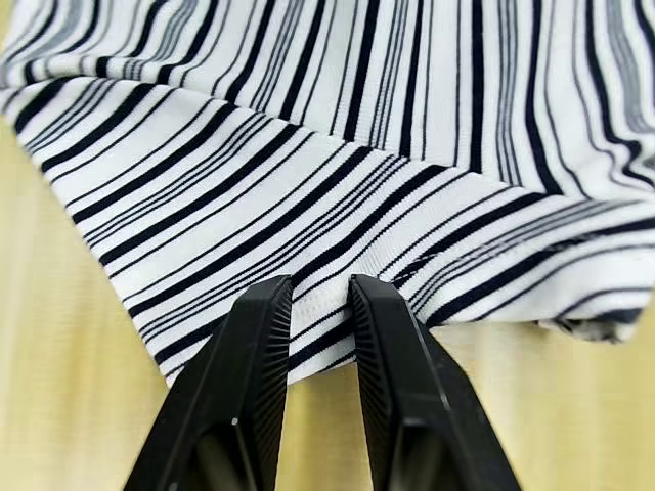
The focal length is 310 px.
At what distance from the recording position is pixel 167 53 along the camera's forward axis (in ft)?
0.460

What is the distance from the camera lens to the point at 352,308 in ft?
0.288

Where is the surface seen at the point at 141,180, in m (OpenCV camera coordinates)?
(-0.077, -0.035, 0.130)

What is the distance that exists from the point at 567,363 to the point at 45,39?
0.257 metres

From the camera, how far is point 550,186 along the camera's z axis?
0.102 metres

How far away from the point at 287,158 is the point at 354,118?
3.1 cm

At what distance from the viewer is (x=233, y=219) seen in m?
0.121

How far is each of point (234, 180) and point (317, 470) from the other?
0.106m

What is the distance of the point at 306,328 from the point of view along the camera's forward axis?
103 mm

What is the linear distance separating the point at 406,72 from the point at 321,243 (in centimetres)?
7.6

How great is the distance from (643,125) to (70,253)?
213 mm

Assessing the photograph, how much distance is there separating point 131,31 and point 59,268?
11.2 centimetres

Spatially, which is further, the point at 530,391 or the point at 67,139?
the point at 67,139

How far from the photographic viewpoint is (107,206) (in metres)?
0.128

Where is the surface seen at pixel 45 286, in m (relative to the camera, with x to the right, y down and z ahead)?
(-0.112, 0.009, 0.123)

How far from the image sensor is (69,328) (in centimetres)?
12.1

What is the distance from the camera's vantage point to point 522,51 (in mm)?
115

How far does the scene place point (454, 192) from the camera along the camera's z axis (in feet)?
0.343

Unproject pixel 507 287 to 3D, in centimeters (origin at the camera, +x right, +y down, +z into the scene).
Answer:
(5.3, 0.7, 9.1)

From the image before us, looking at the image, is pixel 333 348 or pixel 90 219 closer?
pixel 333 348

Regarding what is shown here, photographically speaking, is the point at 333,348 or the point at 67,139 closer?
the point at 333,348
